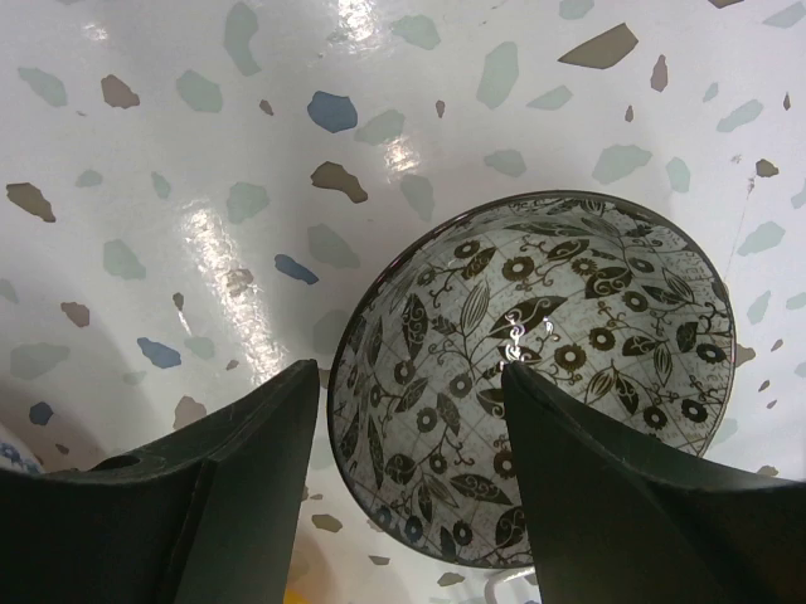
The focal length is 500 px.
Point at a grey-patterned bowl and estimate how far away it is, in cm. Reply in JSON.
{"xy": [574, 283], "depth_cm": 17.1}
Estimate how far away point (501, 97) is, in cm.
16.4
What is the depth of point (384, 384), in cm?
16.8
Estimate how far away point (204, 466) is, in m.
0.071
